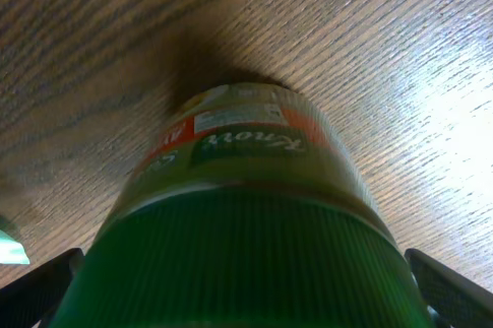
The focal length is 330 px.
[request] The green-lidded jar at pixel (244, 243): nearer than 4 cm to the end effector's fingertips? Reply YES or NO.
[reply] NO
